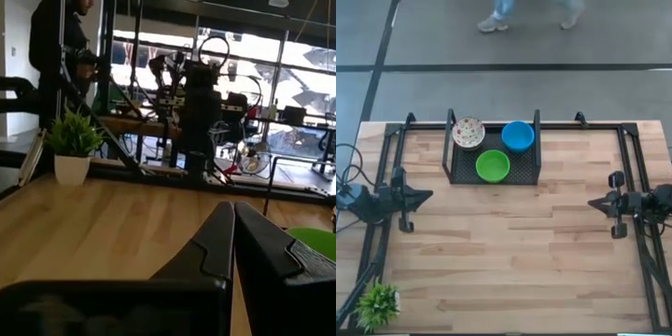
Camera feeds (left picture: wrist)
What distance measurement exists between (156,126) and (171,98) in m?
1.102

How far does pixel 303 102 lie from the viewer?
416.0cm

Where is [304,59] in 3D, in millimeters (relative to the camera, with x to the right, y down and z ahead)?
(1907, -1527, 4028)

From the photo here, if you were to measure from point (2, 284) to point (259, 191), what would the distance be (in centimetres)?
59.1

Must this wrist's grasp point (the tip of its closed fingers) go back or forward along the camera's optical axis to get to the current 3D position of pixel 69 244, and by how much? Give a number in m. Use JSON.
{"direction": "forward", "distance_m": 0.371}

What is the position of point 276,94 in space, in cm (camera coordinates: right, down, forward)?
(155.6, -105.3, 419.8)

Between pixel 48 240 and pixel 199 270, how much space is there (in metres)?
0.472

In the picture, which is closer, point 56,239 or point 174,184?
point 56,239

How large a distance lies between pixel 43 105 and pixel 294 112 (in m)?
3.702

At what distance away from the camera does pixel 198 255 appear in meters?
0.067

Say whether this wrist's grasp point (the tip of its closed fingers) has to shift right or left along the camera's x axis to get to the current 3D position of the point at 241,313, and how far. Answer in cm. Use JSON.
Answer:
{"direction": "right", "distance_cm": 6.1}

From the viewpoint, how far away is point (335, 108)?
13.449 ft

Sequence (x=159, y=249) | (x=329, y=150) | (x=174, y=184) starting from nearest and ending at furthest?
(x=159, y=249) < (x=174, y=184) < (x=329, y=150)

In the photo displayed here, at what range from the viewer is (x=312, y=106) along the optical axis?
4.151 meters

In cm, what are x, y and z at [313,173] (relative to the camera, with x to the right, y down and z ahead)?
(201.5, 7.1, 398.3)

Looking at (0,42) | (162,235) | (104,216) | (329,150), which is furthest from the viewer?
(329,150)

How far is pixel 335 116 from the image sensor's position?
13.363ft

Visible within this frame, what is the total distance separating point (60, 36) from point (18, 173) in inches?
12.57

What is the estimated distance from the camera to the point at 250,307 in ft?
0.271

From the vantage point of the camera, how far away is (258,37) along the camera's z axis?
407.0 centimetres

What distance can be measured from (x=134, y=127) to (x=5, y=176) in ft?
3.408

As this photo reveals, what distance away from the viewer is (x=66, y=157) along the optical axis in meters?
0.697

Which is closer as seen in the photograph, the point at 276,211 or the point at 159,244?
the point at 159,244

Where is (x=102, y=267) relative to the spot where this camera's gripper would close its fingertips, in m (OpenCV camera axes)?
(-0.113, 0.116, 0.320)

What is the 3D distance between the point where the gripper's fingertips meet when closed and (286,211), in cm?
64.3

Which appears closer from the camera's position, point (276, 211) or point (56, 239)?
point (56, 239)

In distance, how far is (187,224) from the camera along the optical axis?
0.577m
